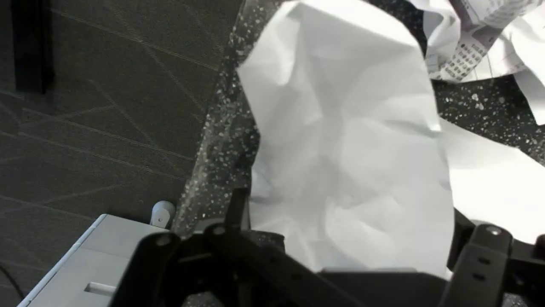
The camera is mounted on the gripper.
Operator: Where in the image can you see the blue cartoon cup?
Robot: no blue cartoon cup visible
